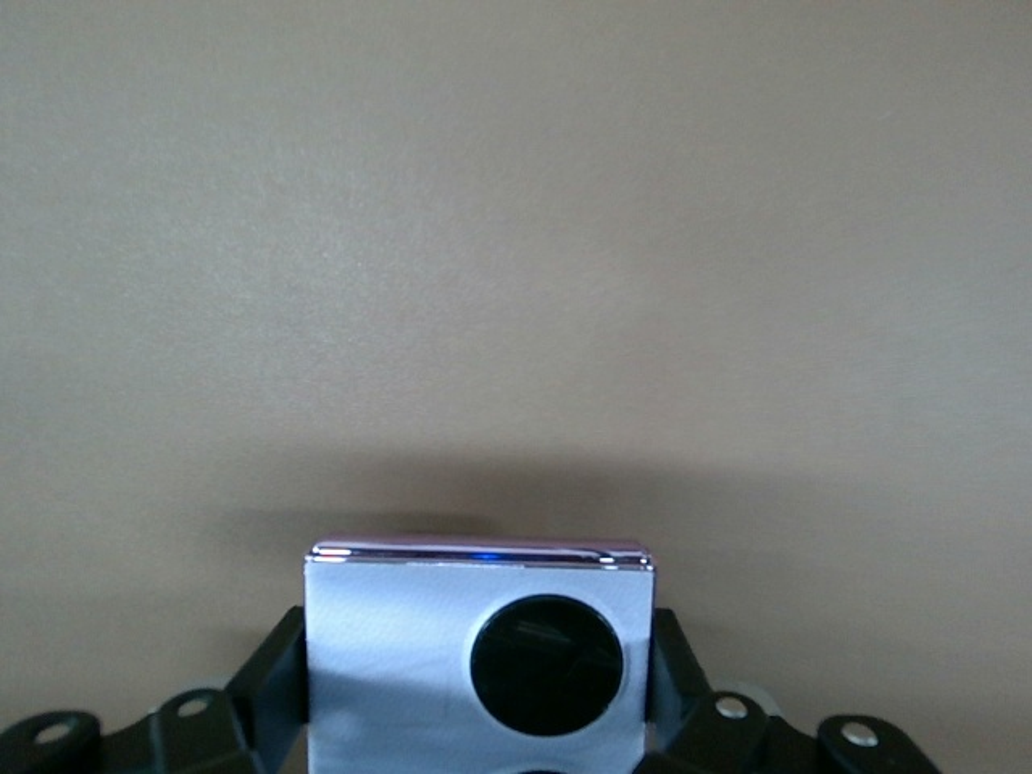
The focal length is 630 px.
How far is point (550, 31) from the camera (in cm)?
17.3
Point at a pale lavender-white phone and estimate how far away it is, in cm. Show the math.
Location: (479, 655)
Edges: (308, 654), (647, 654)
Size in pixels = 647 - 308 = 339 px
True size ≈ 7.0 cm
Distance = focal length · true size / size in pixels = 630 · 7.0 / 339 = 13.0 cm
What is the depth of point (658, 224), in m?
0.178
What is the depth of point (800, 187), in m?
0.181
